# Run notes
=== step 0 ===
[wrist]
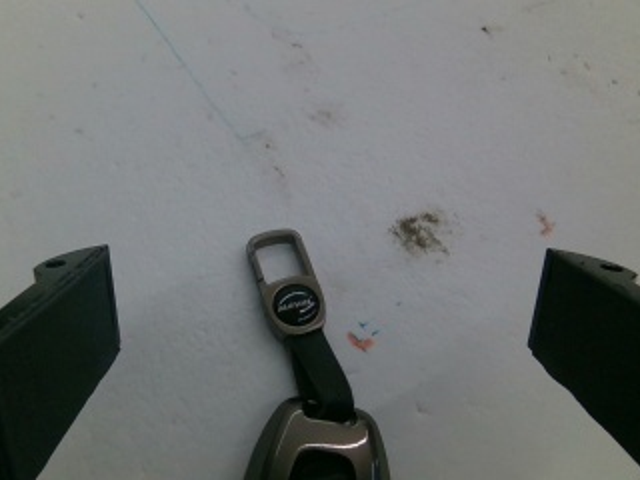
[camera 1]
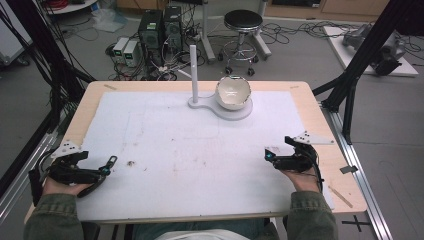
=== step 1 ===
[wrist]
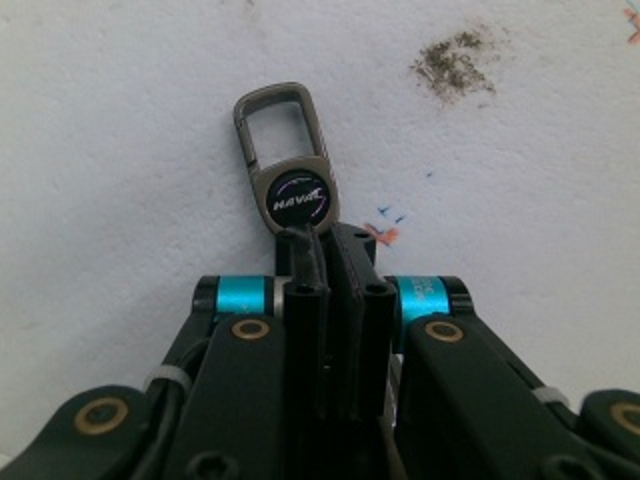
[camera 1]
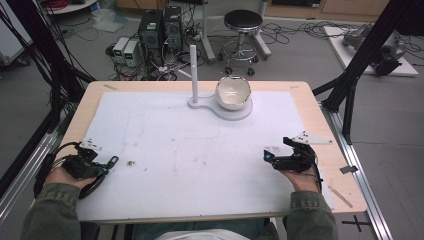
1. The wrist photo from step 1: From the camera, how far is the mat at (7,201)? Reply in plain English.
The picture puts the mat at (7,201) at a depth of 0.110 metres.
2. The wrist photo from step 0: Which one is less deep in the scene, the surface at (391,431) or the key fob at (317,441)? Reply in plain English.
Weighing the surface at (391,431) against the key fob at (317,441) for camera distance, the nearer is the key fob at (317,441).
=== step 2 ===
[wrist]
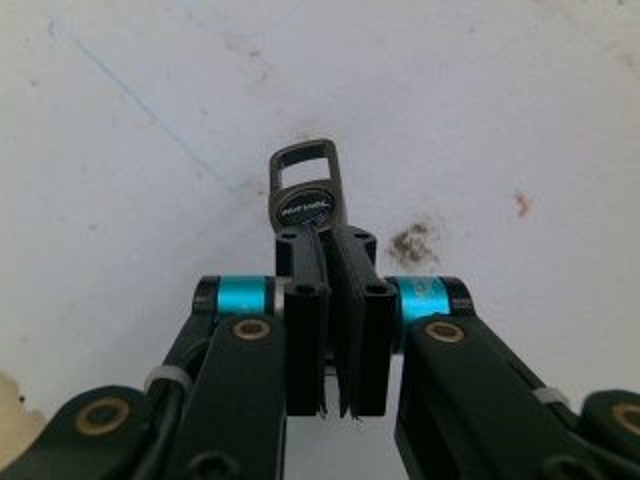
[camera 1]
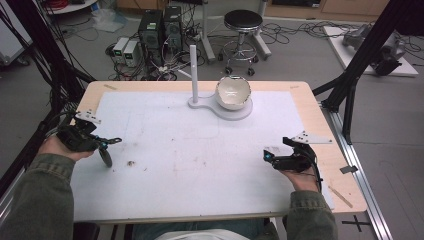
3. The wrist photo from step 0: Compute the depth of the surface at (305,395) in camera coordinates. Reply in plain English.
The surface at (305,395) has a depth from the camera of 0.133 metres.
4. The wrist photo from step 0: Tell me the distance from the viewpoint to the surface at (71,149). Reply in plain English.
In camera coordinates, the surface at (71,149) has a depth of 0.178 metres.
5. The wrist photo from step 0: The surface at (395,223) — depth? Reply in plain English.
The surface at (395,223) is at a depth of 0.181 metres.
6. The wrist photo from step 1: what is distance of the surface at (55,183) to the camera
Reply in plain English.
The camera is separated from the surface at (55,183) by 0.112 metres.
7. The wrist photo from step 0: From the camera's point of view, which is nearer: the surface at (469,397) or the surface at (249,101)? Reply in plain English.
In the comparison between the surface at (469,397) and the surface at (249,101), the closer to the camera is the surface at (469,397).
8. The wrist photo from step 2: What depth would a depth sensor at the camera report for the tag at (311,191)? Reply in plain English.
The picture puts the tag at (311,191) at a depth of 0.154 metres.
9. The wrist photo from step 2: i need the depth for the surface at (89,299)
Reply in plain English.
The surface at (89,299) has a depth from the camera of 0.198 metres.
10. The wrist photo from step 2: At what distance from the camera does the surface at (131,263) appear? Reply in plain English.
By my estimate, the surface at (131,263) is 0.202 metres from the camera.
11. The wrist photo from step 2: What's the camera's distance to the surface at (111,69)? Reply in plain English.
The surface at (111,69) sits 0.222 metres from the camera.
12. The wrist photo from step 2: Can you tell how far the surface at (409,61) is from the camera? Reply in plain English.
The picture puts the surface at (409,61) at a depth of 0.225 metres.
